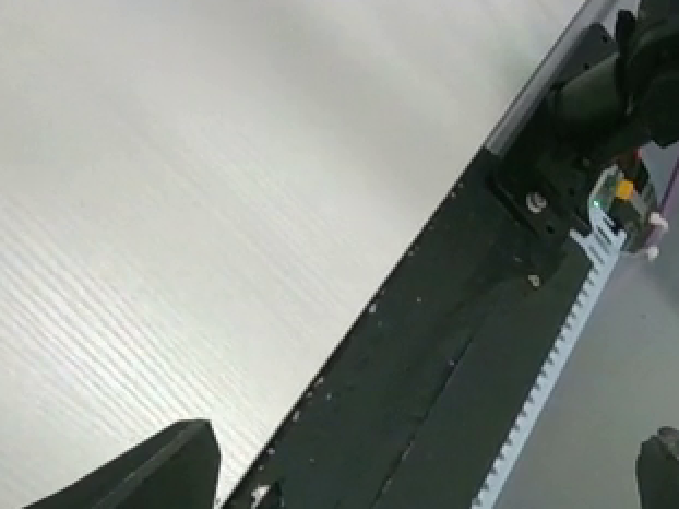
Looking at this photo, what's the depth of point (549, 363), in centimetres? Point (549, 363) sits about 52.1 cm away.
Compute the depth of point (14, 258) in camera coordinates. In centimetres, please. Somewhere near 36.6 cm.
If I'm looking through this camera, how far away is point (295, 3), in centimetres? Approximately 49.2 cm.
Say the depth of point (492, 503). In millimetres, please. About 465 mm.
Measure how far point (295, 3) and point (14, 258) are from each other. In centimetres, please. The distance is about 21.9 cm.
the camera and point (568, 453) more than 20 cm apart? yep
